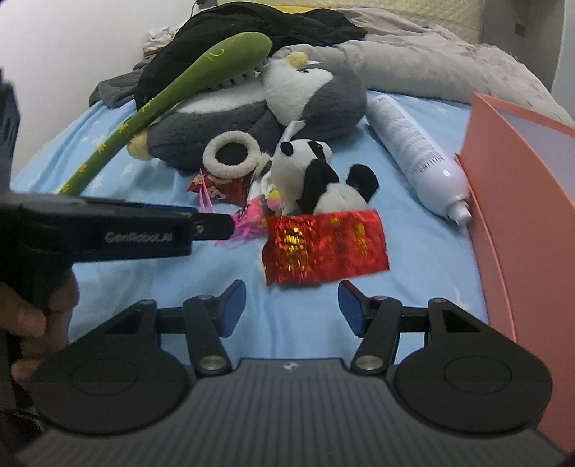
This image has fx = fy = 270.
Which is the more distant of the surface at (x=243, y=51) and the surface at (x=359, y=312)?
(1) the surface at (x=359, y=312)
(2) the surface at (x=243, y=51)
(2) the surface at (x=243, y=51)
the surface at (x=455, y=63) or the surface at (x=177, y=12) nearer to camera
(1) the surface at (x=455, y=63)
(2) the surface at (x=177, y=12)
(1) the surface at (x=455, y=63)
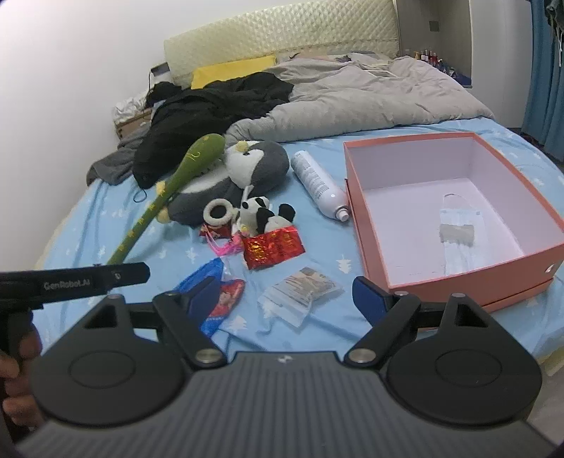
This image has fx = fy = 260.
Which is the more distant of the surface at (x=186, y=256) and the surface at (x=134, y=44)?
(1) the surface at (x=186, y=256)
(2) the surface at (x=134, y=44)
(2) the surface at (x=134, y=44)
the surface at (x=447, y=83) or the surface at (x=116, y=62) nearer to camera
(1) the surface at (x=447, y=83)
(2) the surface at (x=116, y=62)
(1) the surface at (x=447, y=83)
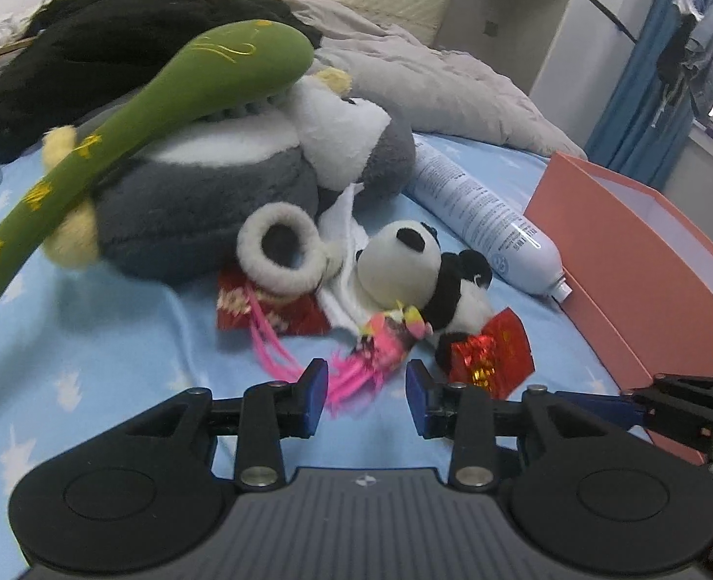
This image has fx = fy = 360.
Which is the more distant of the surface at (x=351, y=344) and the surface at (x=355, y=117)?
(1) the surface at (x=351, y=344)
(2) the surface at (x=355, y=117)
(2) the surface at (x=355, y=117)
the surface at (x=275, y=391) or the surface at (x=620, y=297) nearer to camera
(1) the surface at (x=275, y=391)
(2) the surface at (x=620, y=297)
(1) the surface at (x=275, y=391)
